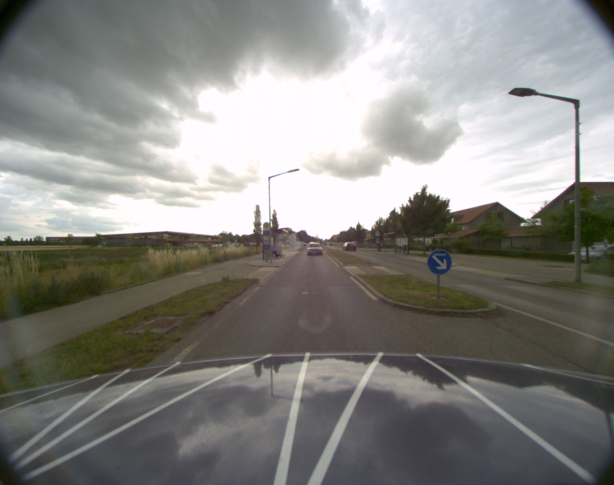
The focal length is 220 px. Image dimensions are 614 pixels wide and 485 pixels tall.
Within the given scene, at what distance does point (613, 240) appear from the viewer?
10.8 m

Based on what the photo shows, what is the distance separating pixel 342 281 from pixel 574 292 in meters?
7.25

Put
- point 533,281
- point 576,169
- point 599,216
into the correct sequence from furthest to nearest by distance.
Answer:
point 599,216 > point 533,281 > point 576,169

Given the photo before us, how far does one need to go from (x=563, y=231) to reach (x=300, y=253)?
79.1ft

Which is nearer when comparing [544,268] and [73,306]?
[73,306]

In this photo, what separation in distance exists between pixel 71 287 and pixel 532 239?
50.3m

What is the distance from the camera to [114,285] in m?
8.23

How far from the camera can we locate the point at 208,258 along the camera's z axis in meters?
15.9

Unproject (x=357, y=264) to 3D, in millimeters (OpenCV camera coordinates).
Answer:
(3426, 1362, 14938)

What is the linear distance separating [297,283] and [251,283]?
1.82 metres

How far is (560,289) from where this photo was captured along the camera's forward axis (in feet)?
23.6

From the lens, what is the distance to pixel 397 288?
24.1ft

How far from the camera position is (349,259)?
19031 millimetres

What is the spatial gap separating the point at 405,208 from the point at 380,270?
11892 millimetres

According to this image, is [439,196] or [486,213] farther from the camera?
[486,213]

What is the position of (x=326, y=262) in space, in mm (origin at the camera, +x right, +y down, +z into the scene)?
(1439, 1401, 17233)

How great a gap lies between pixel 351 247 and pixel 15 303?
32197 millimetres

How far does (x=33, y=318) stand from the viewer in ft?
17.8

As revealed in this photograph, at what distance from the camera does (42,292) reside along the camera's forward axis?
5.94m

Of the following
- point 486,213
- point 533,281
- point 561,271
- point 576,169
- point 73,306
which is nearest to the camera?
point 73,306

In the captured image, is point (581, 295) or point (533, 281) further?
point (533, 281)

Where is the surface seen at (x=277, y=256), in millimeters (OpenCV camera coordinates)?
(-2887, 1076, 20270)

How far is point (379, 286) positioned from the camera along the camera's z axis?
7.49 m
